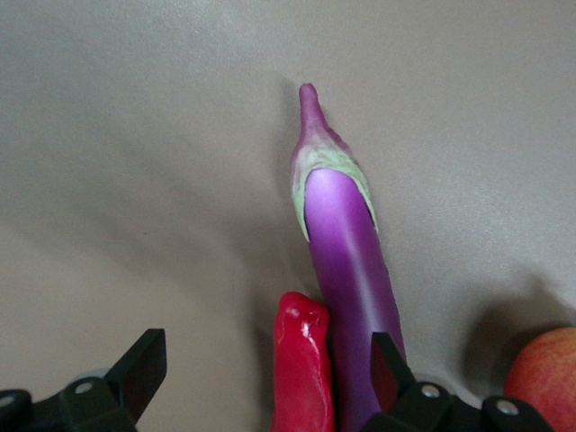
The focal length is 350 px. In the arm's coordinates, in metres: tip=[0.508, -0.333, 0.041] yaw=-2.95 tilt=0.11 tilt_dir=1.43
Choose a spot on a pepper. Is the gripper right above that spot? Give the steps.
Pepper: pixel (302, 373)
Where the gripper would land: (270, 342)
Gap right in the image ~ 0.016 m
Gap up in the image ~ -0.012 m
Image right, in the arm's axes = (cos(yaw), sin(yaw)) = (cos(-2.95), sin(-2.95)) = (-0.982, -0.190)
Image up, in the arm's axes = (-sin(yaw), cos(yaw)) = (0.190, -0.982)
Move = gap right * image right + gap up * image up = 0.016 * (-0.982, -0.190) + (-0.012) * (0.190, -0.982) = (-0.018, 0.009) m
New position = tip + move = (0.508, -0.333) + (-0.018, 0.009) = (0.490, -0.324) m
Distance to move = sqrt((-0.018)**2 + 0.009**2) = 0.02012 m
Lined up (within 0.02 m)? 0.02012 >= 0.02, so no
